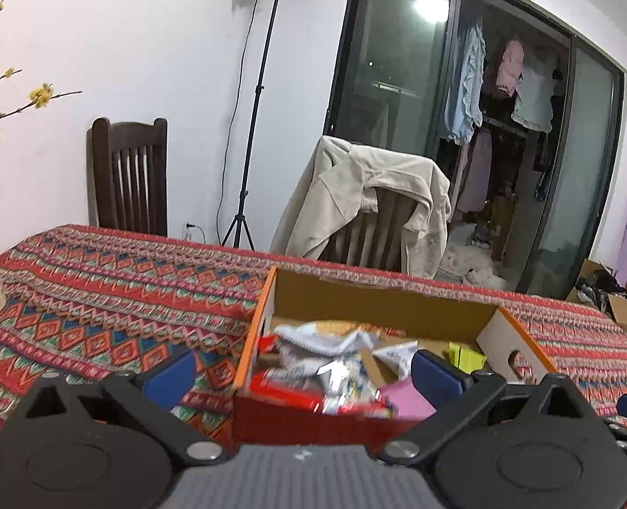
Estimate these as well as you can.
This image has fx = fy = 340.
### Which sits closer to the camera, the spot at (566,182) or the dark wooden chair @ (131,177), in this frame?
The dark wooden chair @ (131,177).

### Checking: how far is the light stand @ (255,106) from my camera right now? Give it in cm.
Approximately 159.0 centimeters.

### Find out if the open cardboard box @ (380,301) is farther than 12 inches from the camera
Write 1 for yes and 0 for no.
1

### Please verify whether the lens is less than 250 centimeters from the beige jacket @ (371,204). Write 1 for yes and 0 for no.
1

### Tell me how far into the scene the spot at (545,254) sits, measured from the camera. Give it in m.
Approximately 2.326 meters.

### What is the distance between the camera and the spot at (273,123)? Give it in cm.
Approximately 167.4 centimeters.

